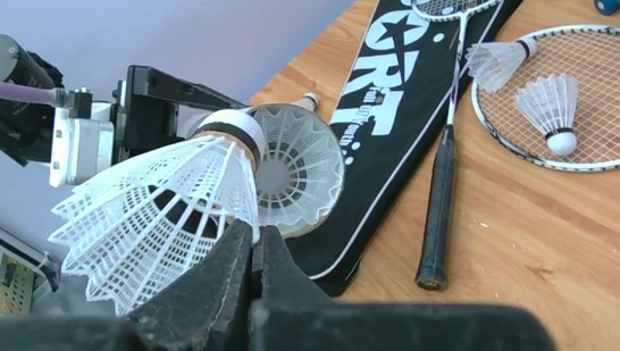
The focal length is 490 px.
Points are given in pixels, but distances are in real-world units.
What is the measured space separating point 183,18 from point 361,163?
414 mm

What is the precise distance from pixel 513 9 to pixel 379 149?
28.8 centimetres

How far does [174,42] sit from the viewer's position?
814 millimetres

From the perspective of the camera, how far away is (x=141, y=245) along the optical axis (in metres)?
0.142

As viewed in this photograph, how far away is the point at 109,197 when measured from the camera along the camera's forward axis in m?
0.140

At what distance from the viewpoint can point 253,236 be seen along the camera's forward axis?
0.408ft

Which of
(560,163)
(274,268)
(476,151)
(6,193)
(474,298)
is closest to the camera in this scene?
(274,268)

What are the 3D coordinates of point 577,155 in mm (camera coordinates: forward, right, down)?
(515, 271, -21)

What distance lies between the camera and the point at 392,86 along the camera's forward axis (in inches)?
27.51

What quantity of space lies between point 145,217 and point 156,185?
1.0 centimetres

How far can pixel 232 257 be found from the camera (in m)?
0.106

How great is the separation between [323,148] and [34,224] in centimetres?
76.3

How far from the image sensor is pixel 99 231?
139 mm

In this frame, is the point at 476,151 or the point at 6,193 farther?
the point at 6,193

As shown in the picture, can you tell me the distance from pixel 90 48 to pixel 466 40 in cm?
56.8

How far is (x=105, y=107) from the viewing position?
1.088 feet

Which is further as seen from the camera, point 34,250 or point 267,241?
point 34,250

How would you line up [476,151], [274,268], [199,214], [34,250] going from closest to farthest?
[274,268] → [199,214] → [476,151] → [34,250]

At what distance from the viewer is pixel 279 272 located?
0.322 feet

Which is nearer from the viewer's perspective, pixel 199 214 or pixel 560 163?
pixel 199 214

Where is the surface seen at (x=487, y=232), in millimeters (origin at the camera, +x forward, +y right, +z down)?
(512, 180, 58)

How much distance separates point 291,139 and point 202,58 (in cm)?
66.9

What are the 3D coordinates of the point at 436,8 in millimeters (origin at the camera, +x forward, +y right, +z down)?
(771, 196, -260)
